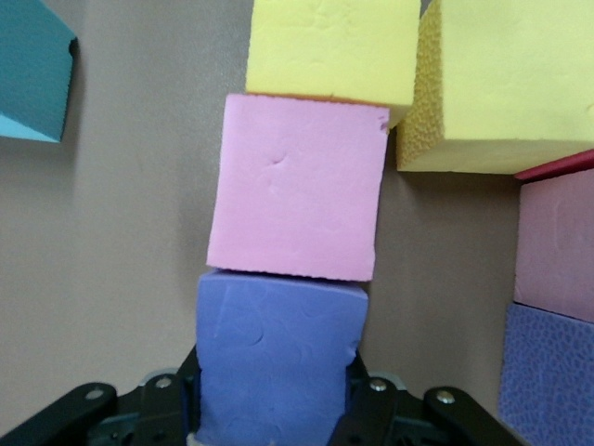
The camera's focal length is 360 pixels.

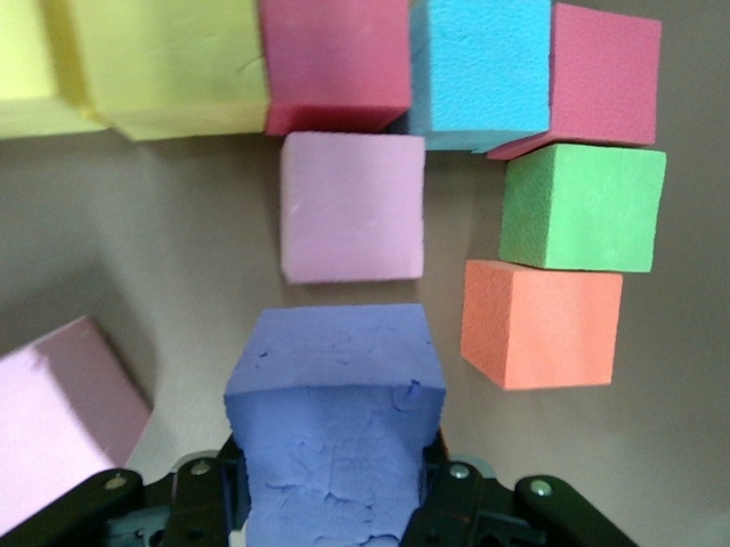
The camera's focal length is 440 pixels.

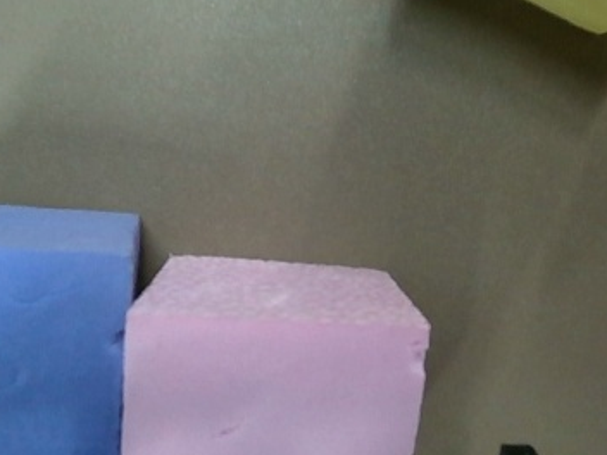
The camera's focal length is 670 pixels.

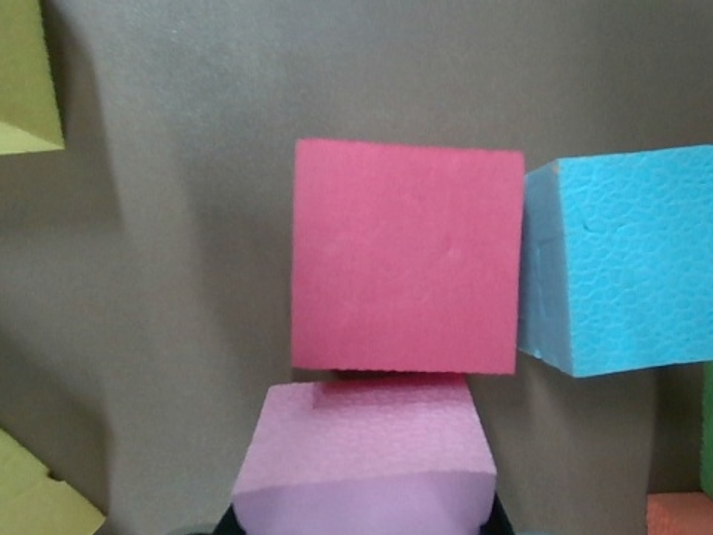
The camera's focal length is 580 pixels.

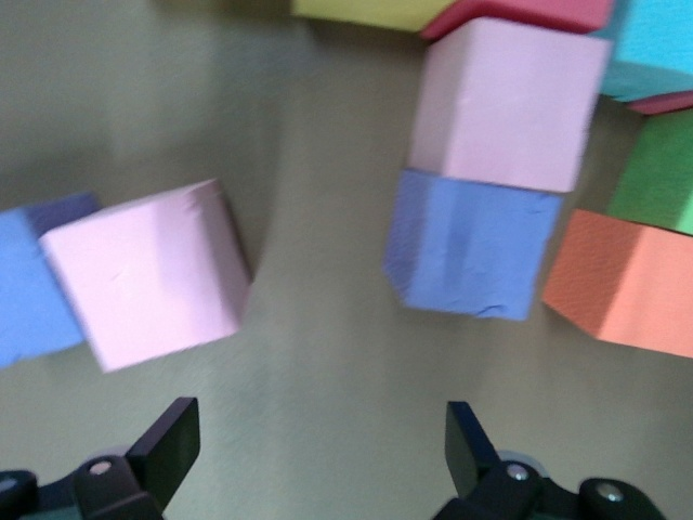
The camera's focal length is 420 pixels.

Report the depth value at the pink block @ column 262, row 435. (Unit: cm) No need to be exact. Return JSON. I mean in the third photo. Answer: {"result_cm": 13}
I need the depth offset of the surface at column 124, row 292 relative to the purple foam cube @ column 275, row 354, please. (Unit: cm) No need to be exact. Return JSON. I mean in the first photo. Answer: {"result_cm": 6}
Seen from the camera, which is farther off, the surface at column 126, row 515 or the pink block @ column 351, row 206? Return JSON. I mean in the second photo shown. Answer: {"result": "pink block @ column 351, row 206"}
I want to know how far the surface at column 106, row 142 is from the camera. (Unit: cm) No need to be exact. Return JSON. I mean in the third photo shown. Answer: {"result_cm": 18}
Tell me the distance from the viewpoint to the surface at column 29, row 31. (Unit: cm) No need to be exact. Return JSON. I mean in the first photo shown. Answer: {"result_cm": 16}
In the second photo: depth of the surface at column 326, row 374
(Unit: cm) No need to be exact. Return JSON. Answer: {"result_cm": 12}
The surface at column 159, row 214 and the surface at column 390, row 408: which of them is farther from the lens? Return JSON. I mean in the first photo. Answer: {"result": "surface at column 159, row 214"}
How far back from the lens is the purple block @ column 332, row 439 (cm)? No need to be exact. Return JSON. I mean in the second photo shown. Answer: {"result_cm": 12}
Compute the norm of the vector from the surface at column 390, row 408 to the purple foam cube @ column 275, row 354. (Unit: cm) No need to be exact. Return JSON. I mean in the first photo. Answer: {"result_cm": 4}
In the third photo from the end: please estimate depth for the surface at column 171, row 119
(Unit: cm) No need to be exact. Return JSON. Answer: {"result_cm": 18}
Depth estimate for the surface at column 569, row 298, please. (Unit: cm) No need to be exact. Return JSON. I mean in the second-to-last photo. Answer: {"result_cm": 14}
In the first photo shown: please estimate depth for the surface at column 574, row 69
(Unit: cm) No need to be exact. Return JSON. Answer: {"result_cm": 13}
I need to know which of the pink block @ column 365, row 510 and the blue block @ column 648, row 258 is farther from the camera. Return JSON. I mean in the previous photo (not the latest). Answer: {"result": "blue block"}
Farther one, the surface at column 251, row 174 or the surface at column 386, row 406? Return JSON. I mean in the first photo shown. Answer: {"result": "surface at column 251, row 174"}
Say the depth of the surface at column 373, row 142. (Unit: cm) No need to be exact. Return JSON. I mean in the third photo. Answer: {"result_cm": 19}
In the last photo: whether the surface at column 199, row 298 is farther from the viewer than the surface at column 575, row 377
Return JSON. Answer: {"result": false}
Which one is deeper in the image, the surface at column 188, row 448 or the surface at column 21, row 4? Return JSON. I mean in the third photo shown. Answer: {"result": "surface at column 21, row 4"}
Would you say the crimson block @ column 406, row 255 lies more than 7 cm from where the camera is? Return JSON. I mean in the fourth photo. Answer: {"result": true}
